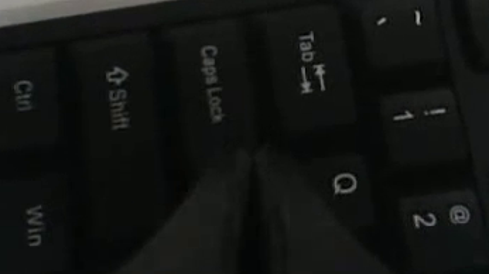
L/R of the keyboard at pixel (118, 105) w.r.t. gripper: Left.
